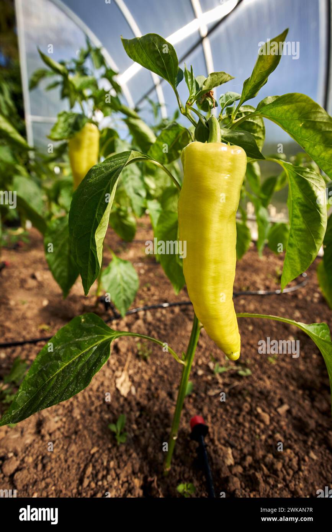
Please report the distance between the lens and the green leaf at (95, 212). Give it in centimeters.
23.9 cm.

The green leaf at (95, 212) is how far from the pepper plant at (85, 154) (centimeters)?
30.7 cm.

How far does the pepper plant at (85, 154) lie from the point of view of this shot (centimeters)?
50.7 cm.

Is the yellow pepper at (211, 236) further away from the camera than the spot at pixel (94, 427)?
No.

